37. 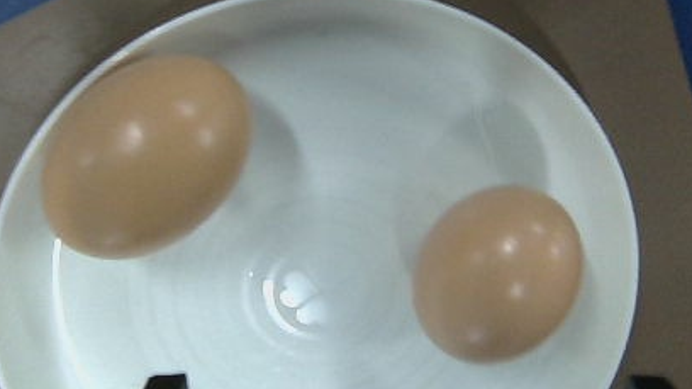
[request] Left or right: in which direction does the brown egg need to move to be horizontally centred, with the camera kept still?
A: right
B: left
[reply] A
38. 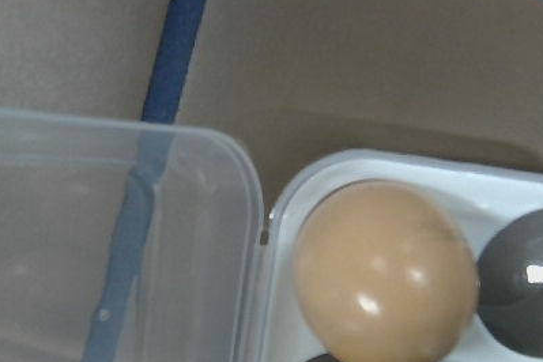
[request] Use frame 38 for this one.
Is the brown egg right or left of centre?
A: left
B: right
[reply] B
